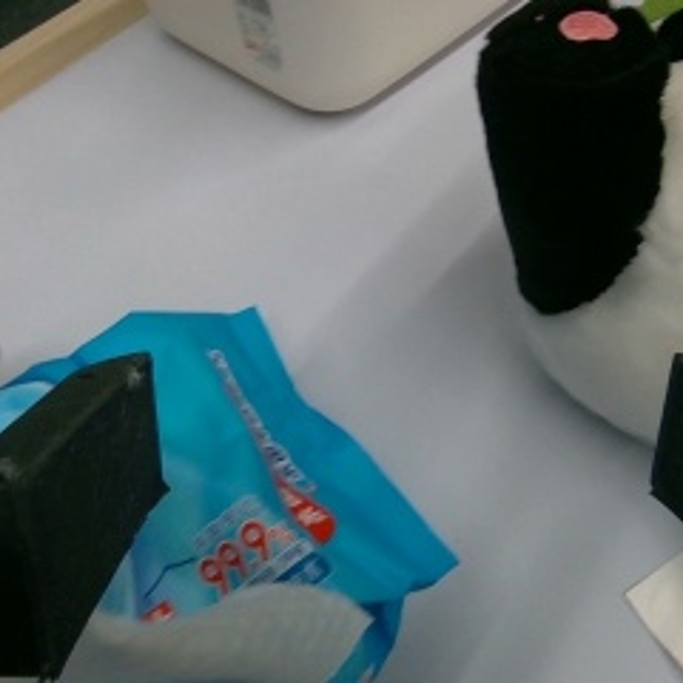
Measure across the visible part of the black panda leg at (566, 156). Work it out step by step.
Physical size ≈ 4.2 cm
Opposite edges: (490, 156), (658, 156)
Apparent size = 658 − 490 = 168 px
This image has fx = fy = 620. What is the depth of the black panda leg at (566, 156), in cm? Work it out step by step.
Distance from the camera = focal length × physical size / apparent size = 620 × 4.2 / 168 = 15.5 cm
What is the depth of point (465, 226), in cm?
27.4
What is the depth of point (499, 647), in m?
0.183
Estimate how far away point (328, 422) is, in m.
0.192
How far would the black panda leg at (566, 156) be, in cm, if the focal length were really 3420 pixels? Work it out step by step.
Distance from the camera = focal length × physical size / apparent size = 3420 × 4.2 / 168 = 85.5 cm
